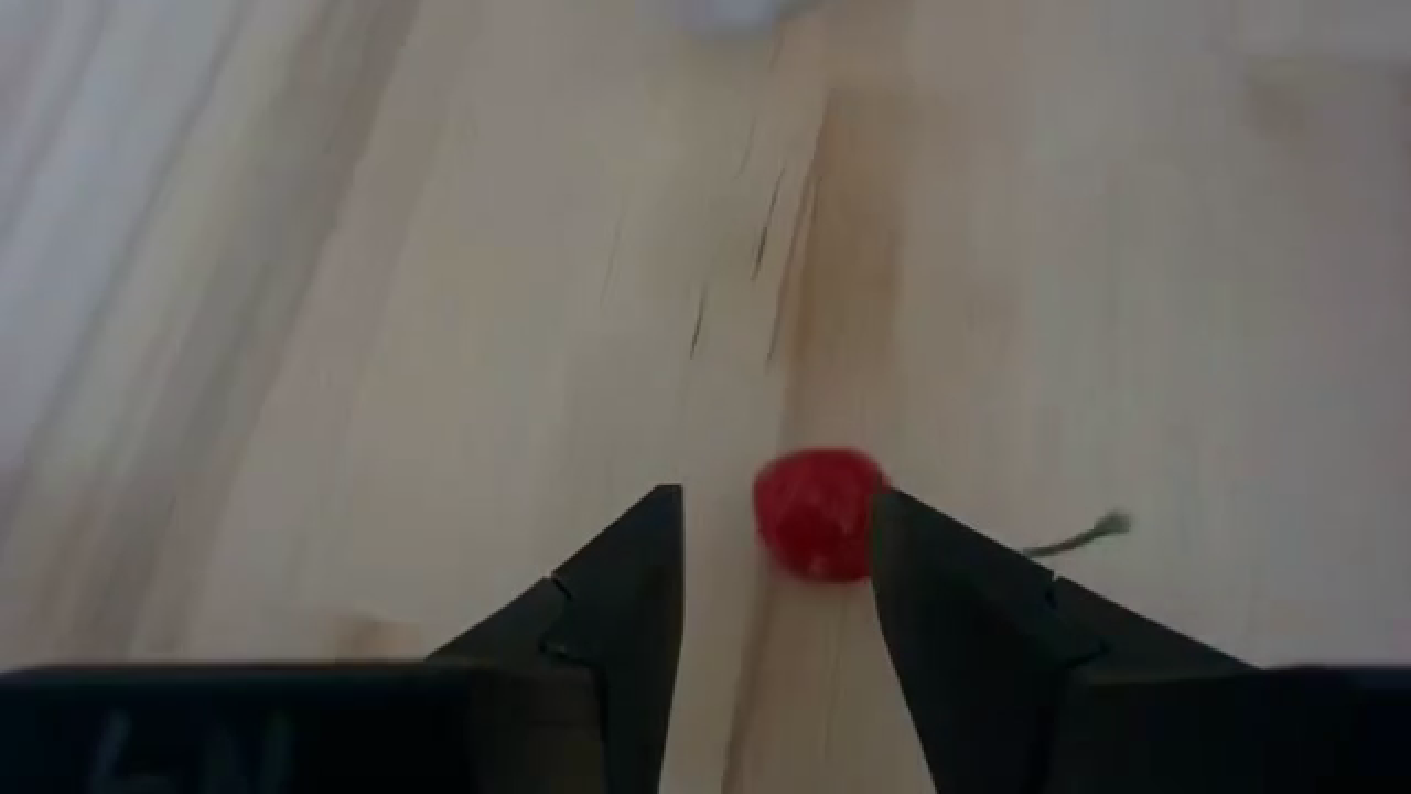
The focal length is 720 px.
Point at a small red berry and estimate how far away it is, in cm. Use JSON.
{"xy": [821, 514], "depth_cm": 13.2}
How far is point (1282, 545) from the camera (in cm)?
13.4
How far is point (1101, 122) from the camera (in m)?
0.164
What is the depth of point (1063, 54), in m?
0.170
